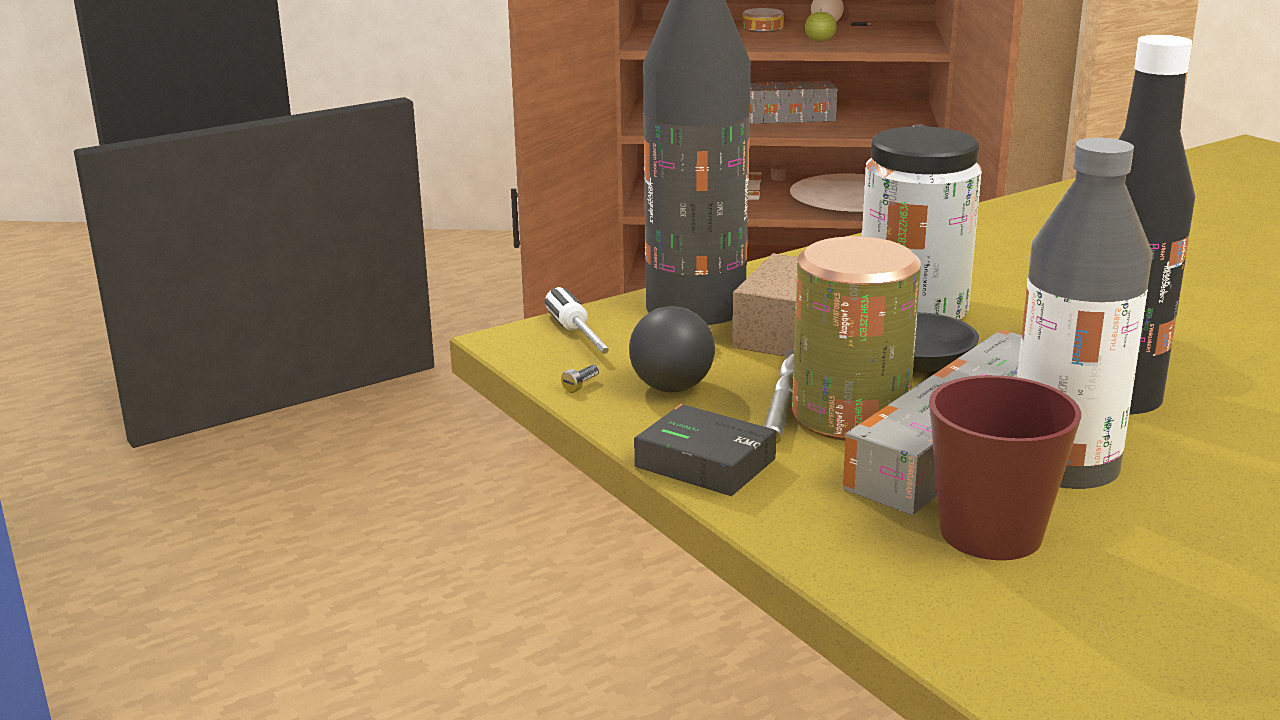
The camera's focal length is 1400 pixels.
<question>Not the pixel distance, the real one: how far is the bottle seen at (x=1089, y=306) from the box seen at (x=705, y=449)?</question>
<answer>0.23 m</answer>
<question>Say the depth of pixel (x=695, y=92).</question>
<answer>0.96 m</answer>
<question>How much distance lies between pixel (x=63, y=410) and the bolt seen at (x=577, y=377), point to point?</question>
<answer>2.26 m</answer>
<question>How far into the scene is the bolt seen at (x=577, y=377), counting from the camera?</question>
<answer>0.92 m</answer>
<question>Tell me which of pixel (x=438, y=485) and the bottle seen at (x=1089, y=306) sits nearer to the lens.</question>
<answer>the bottle seen at (x=1089, y=306)</answer>
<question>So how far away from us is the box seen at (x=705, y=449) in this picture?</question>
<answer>0.81 m</answer>
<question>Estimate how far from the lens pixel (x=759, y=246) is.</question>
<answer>3.17 m</answer>
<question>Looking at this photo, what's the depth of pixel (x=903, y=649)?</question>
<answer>0.67 m</answer>
